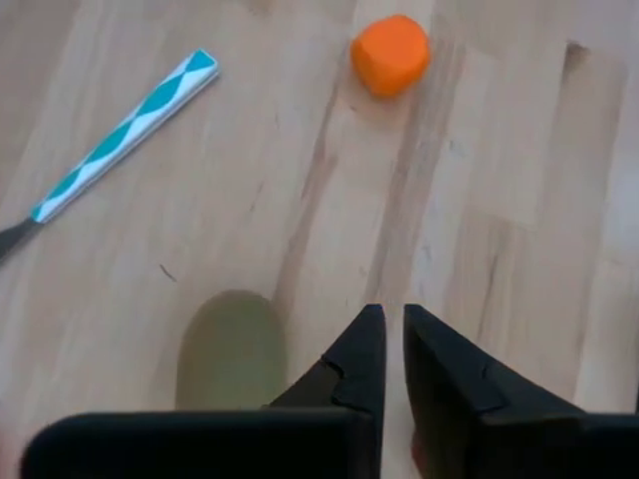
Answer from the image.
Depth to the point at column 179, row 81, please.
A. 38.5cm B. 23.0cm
B
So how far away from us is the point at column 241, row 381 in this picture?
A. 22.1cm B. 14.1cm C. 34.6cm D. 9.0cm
A
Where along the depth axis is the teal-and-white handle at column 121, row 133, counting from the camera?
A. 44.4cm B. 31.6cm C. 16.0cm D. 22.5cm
D
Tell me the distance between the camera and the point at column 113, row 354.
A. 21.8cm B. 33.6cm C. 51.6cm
A
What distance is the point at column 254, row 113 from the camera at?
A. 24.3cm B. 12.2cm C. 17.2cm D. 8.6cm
A
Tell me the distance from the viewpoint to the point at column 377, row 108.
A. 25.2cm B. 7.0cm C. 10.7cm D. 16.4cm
A
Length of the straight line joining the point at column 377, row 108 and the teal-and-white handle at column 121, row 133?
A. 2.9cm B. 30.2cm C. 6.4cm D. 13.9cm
D
